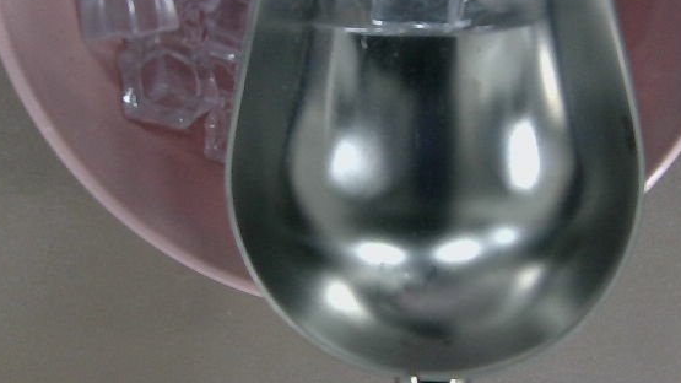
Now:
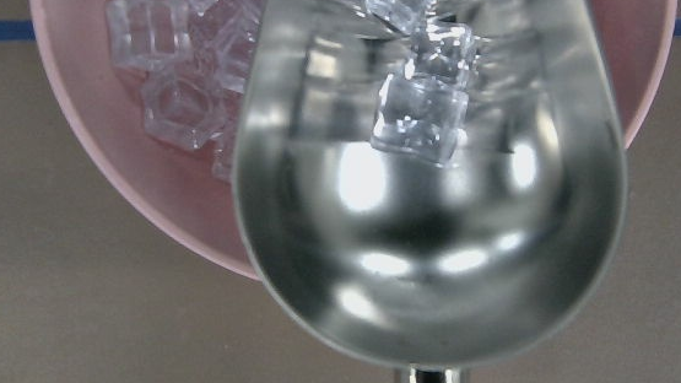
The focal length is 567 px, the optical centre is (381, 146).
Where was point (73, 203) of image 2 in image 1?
[51, 171]
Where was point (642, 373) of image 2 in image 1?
[633, 330]
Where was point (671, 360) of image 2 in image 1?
[662, 317]
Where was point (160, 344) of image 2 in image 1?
[159, 312]
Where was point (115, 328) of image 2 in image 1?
[111, 297]
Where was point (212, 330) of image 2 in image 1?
[214, 298]
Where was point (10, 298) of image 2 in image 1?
out of view
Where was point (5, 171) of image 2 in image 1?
out of view
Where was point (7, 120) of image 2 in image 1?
out of view
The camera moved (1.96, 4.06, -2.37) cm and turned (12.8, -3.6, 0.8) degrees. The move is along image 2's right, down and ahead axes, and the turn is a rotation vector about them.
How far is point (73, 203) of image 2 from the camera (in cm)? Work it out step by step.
Same point in image 1: (51, 171)
Lens distortion: small
With the camera's turn undone = (51, 171) rotated by (-12.8, 3.6, -0.8) degrees = (88, 303)
Shift in y = 303 - 203 = 100 px
Pixels from centre = 303 - 146 = 157 px
Depth = (focal length × move down - pixels from centre × move ahead) / shift = (567 × 4.06 - 157 × (-2.37)) / 100 = (2302.02 - (-372.09)) / 100 = 2674.11 / 100 = 26.7 cm
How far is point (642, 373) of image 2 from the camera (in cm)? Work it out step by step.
Same point in image 1: (633, 330)
Lens distortion: small
With the camera's turn undone = (633, 330) rotated by (-12.8, 3.6, -0.8) degrees = (711, 489)
Shift in y = 489 - 373 = 116 px
Pixels from centre = 489 - 146 = 343 px
Depth = (focal length × move down - pixels from centre × move ahead) / shift = (567 × 4.06 - 343 × (-2.37)) / 116 = (2302.02 - (-812.91)) / 116 = 3114.93 / 116 = 26.9 cm
